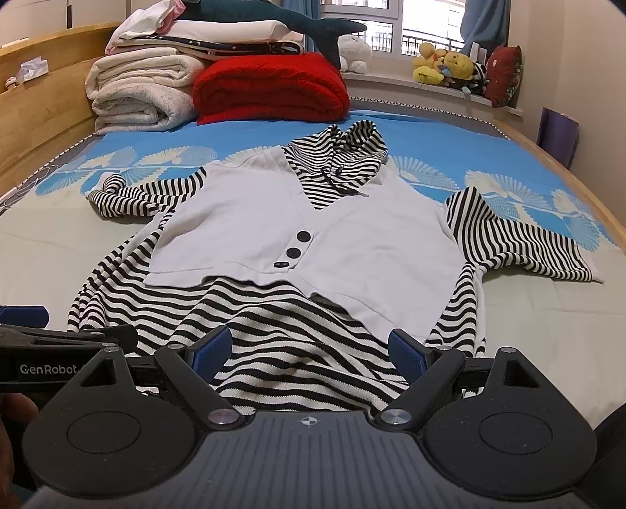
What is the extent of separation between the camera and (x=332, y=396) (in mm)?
241

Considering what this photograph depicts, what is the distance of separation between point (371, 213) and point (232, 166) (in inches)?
12.96

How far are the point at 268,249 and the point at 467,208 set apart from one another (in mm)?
341

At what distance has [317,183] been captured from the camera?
1.835 ft

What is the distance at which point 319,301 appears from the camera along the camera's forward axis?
0.327 meters

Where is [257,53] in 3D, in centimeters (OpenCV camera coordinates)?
(-20.5, -78.0, 87.3)

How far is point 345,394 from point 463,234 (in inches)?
13.02

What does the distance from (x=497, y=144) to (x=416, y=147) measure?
17.70 inches

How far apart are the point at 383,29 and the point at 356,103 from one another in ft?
3.819

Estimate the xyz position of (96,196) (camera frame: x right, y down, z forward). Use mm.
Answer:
(-474, -147, 505)

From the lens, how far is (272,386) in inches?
9.67

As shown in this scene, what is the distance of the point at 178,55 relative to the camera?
839mm

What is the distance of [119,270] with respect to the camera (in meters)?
0.339

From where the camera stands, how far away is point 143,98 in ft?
2.861

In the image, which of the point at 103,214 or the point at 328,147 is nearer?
the point at 103,214

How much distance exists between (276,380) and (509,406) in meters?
0.223

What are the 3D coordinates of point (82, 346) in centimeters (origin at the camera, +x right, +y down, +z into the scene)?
(-11.1, 4.0, 10.5)

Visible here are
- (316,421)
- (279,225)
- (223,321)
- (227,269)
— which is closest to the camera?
(316,421)

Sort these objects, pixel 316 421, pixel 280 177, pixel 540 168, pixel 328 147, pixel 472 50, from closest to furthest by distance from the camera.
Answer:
pixel 316 421, pixel 280 177, pixel 328 147, pixel 540 168, pixel 472 50

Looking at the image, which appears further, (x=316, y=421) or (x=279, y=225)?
(x=279, y=225)

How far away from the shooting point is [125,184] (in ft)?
1.955

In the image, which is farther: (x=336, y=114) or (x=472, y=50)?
(x=472, y=50)

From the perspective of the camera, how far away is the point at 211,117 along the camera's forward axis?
37.48 inches
